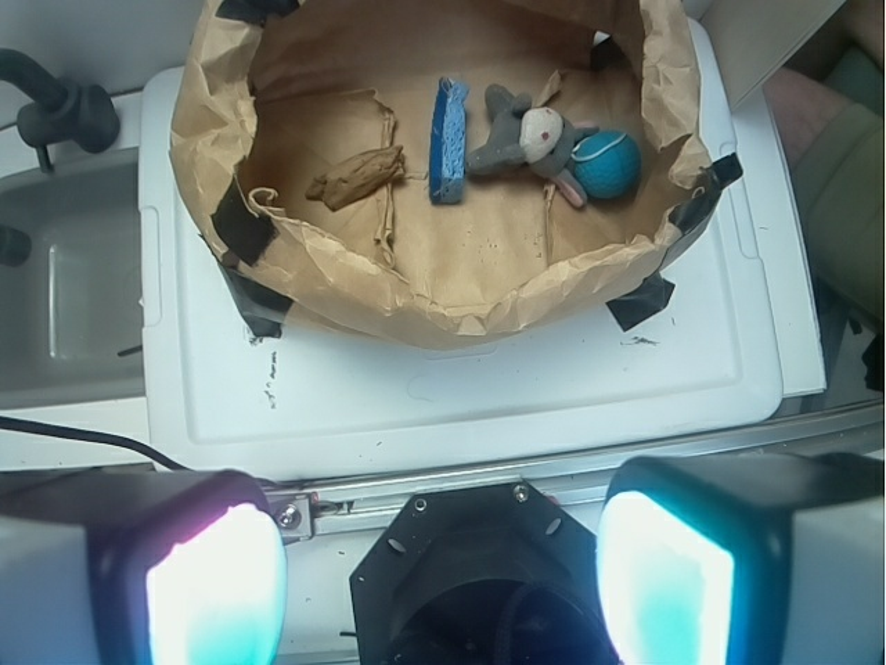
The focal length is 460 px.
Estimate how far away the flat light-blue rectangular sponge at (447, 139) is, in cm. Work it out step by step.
True span ≈ 7.8 cm
Edge pixels: (444, 203), (451, 79)
Apparent span = √((451 − 444)² + (203 − 79)²) = 124 px
Depth = focal length × true span / apparent span = 460 × 7.8 / 124 = 28.9 cm
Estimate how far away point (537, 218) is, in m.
0.299
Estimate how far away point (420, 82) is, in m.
0.308
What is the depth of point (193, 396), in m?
0.299
